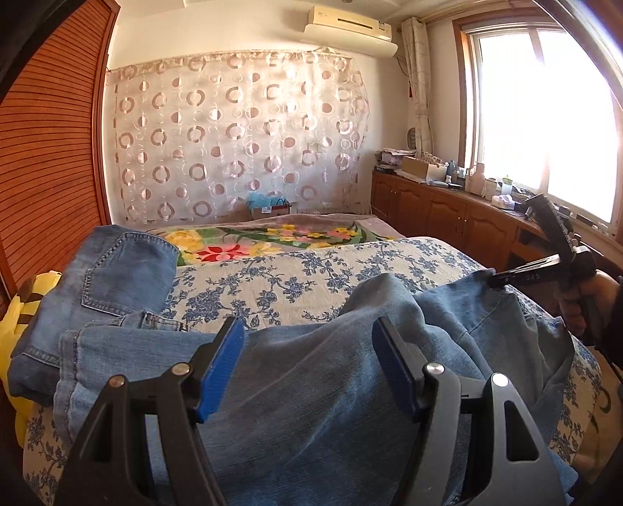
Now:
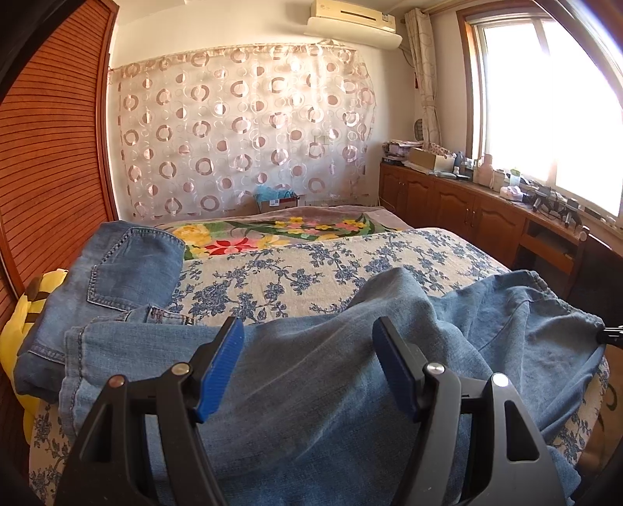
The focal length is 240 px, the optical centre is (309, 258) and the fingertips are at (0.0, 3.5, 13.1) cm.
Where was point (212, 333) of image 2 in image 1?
[206, 339]
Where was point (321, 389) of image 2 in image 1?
[312, 396]
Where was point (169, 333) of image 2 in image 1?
[163, 339]
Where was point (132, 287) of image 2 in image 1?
[126, 292]
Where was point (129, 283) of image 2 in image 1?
[123, 288]
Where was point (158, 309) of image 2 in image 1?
[153, 315]
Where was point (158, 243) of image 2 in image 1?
[152, 248]
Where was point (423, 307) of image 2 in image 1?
[410, 311]
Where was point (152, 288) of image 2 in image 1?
[145, 294]
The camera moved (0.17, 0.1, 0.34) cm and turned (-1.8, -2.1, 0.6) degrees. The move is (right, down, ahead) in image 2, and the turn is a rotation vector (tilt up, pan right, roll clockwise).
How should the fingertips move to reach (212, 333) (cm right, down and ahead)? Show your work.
Same point in image 1: (206, 339)
Lens distortion: too large to triangulate
Estimated depth ≈ 15.1 cm
Right of the camera ≈ -6.7 cm
Down from the camera ≈ 5.2 cm
From the fingertips = (right, down, depth) - fingertips = (-6.7, 5.2, 15.1) - (0.0, 3.5, 13.1) = (-6.7, 1.7, 2.0) cm
Between the fingers? no
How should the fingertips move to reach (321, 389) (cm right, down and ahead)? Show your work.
Same point in image 1: (312, 396)
Lens distortion: too large to triangulate
Estimated depth ≈ 10.2 cm
Right of the camera ≈ 0.6 cm
Down from the camera ≈ 6.3 cm
From the fingertips = (right, down, depth) - fingertips = (0.6, 6.3, 10.2) - (0.0, 3.5, 13.1) = (0.6, 2.8, -2.9) cm
Between the fingers? no
